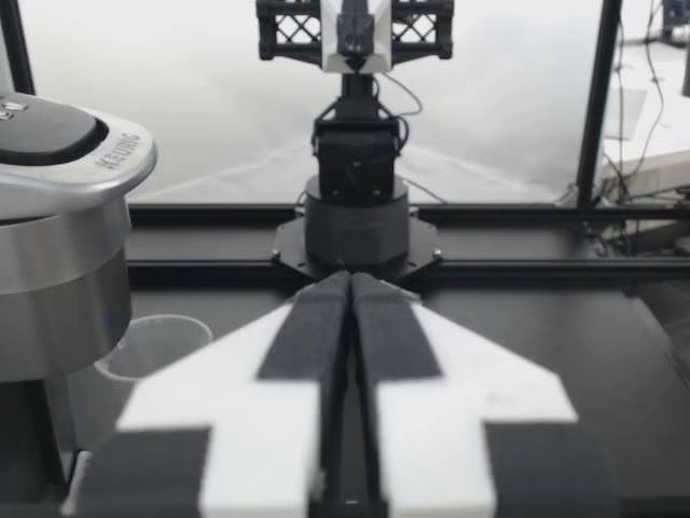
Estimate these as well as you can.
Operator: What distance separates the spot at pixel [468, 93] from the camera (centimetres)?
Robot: It's 105.7 centimetres away.
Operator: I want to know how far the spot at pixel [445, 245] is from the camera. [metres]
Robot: Roughly 0.878 metres.
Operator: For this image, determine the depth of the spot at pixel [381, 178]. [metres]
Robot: Approximately 0.689 metres.
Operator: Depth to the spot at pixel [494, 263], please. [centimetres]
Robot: 79.7 centimetres, roughly.
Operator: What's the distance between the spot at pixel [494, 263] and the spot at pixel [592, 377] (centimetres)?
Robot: approx 20.3 centimetres
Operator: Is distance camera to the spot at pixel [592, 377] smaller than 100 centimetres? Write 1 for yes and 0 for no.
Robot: 1
